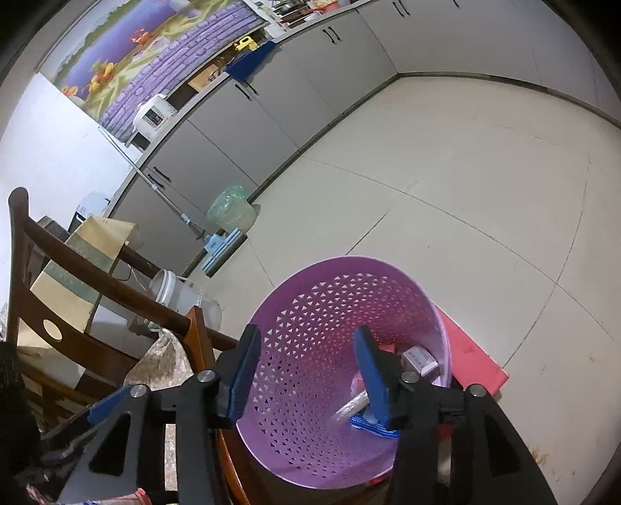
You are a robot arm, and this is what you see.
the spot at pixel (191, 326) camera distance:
33 cm.
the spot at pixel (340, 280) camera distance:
26 cm.
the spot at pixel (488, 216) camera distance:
54 cm.
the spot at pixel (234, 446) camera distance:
19 cm.
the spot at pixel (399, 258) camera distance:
67 cm.
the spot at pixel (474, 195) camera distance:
60 cm.
